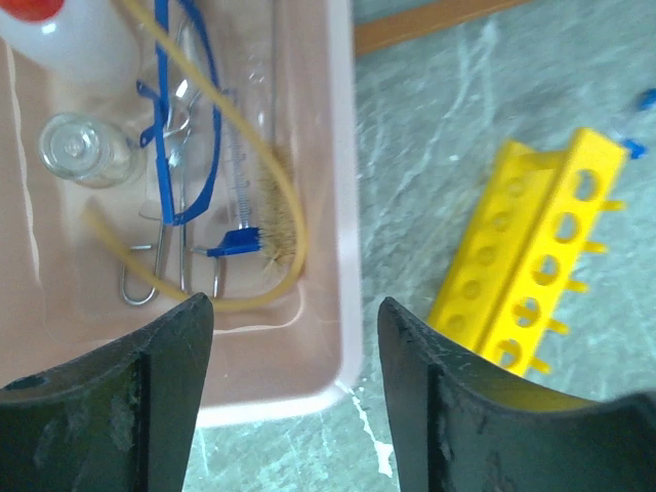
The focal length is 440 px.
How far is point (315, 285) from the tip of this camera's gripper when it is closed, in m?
0.146

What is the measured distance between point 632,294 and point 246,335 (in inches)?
14.56

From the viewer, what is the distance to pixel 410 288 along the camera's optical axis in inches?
15.28

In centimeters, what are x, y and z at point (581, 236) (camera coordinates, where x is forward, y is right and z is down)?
(31.0, 17.5, -0.7)

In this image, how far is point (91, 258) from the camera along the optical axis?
33.0cm

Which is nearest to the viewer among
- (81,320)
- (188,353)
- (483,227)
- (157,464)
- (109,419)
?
(109,419)

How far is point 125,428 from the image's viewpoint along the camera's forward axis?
0.079 m

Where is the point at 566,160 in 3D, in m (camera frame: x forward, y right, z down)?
(0.305, 0.162, -0.058)

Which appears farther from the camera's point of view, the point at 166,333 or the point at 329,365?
the point at 329,365

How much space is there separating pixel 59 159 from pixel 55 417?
23.1 cm

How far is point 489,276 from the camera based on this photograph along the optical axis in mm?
385

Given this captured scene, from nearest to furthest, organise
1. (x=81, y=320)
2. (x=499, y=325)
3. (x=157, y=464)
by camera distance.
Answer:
(x=157, y=464), (x=499, y=325), (x=81, y=320)

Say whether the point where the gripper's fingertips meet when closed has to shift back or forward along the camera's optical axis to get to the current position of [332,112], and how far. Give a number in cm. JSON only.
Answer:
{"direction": "forward", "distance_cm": 6.7}

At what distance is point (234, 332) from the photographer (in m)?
0.340

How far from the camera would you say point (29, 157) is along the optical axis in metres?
0.286

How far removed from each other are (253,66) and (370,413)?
308 millimetres

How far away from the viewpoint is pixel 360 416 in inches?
15.44

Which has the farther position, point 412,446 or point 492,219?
point 492,219

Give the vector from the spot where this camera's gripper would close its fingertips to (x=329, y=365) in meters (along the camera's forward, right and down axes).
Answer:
(0.093, 0.012, 0.047)

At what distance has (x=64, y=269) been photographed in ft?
1.043

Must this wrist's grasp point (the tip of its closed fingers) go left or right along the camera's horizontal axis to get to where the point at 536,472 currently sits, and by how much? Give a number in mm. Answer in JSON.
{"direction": "right", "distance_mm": 35}

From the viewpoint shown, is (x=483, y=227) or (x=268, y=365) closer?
(x=268, y=365)

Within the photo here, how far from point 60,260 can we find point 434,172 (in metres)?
0.302

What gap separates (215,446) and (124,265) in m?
0.170

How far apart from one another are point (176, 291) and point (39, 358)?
10.2cm

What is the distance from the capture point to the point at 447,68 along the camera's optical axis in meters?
0.373

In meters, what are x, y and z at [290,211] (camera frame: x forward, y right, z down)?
(0.306, -0.026, -0.024)
